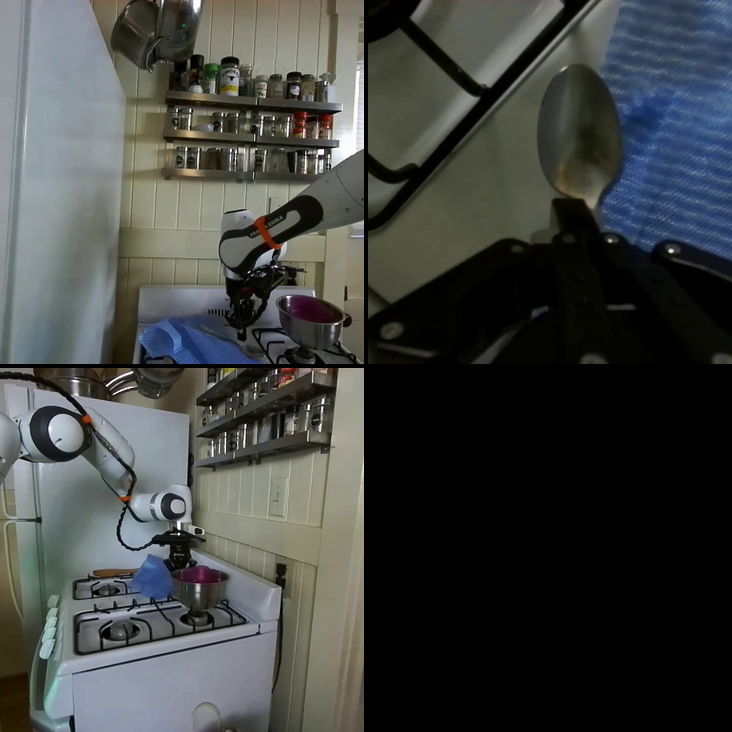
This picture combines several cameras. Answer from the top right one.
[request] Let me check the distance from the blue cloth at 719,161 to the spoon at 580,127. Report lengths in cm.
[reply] 6 centimetres
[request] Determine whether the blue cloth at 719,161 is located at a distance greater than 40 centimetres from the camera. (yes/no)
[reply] No
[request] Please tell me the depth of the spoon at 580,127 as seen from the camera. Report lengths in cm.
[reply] 17 centimetres
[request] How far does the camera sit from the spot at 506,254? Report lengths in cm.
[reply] 11 centimetres
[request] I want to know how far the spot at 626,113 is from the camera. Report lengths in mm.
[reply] 181 millimetres
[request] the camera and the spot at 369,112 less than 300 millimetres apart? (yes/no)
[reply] Yes
